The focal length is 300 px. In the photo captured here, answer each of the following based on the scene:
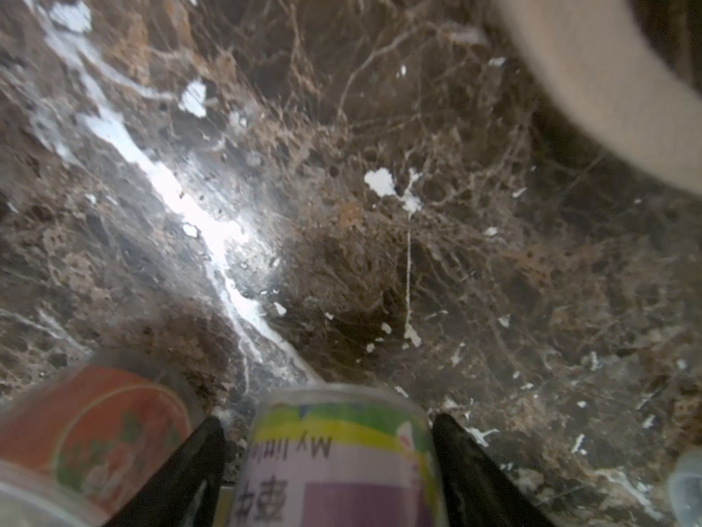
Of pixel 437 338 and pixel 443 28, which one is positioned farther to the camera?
pixel 437 338

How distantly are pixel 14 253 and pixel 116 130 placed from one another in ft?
0.218

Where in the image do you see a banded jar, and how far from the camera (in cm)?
(342, 456), 6.1 cm

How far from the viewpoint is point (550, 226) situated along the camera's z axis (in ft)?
0.337

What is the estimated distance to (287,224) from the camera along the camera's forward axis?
0.101 meters

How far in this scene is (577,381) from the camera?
124mm

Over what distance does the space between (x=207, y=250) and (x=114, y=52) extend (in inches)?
2.41

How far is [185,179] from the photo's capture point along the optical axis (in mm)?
95

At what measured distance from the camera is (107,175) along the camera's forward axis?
0.308ft

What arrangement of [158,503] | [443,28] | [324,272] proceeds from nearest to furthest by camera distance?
1. [158,503]
2. [443,28]
3. [324,272]

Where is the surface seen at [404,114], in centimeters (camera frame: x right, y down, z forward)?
(1.6, -4.2, 9.0)

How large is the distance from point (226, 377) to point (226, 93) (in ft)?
0.336

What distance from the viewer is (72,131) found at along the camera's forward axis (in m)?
0.089

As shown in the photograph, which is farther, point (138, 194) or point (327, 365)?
point (327, 365)

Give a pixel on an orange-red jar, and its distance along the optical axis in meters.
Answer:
(91, 424), 0.088 meters

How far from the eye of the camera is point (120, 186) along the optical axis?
95 mm

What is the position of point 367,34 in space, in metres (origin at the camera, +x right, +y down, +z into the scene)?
(0.004, -0.060, 0.083)

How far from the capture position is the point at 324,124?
90 millimetres

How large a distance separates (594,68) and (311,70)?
79 millimetres
